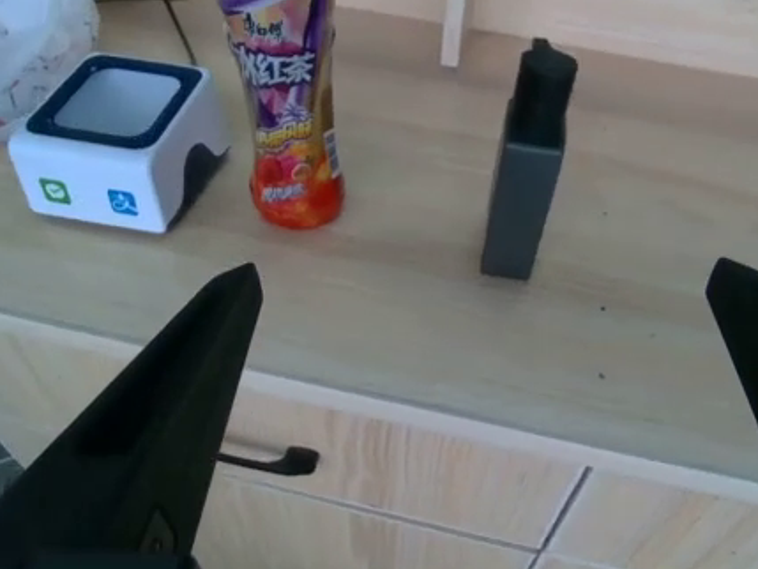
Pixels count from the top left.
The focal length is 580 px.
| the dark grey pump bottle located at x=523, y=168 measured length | 13.9 cm |
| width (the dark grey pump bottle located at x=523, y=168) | 3.4 cm |
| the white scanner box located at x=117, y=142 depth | 35.8 cm |
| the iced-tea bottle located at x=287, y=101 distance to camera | 33.1 cm |
